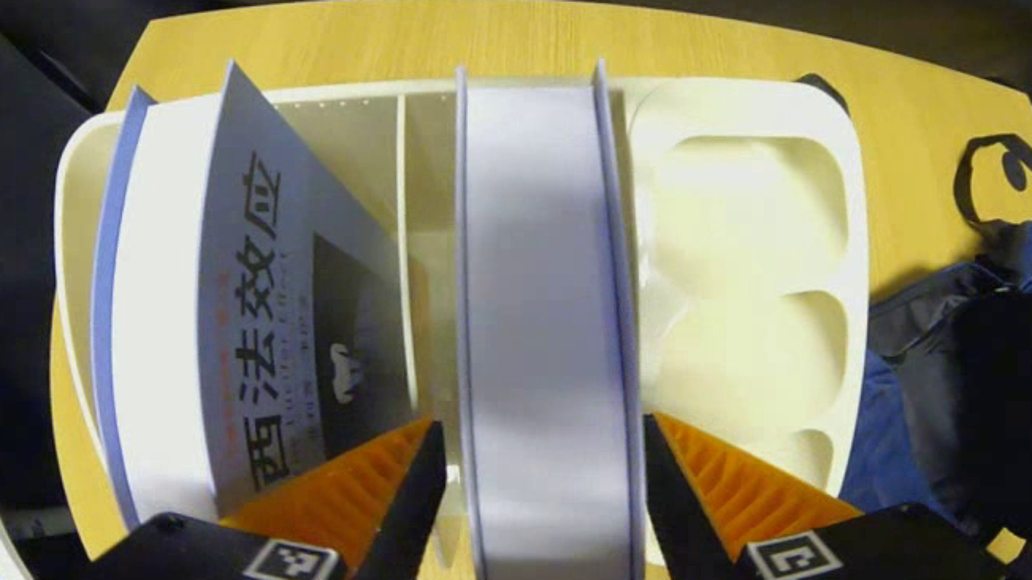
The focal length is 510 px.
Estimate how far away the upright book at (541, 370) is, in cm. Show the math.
Actual size ≈ 3.6 cm
Opposite edges: (461, 374), (635, 367)
Apparent size = √((635 - 461)² + (374 - 367)²) = 174 px
Depth = focal length × actual size / apparent size = 510 × 3.6 / 174 = 10.6 cm
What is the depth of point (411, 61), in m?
0.392
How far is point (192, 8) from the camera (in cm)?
39.7
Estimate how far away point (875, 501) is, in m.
0.273
